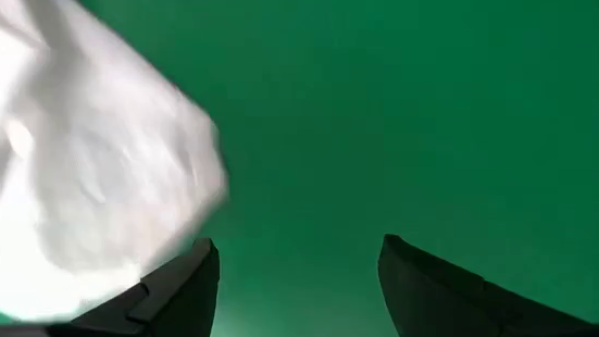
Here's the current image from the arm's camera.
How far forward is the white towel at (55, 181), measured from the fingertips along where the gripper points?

About 6.3 centimetres.

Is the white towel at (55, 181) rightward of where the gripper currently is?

No.

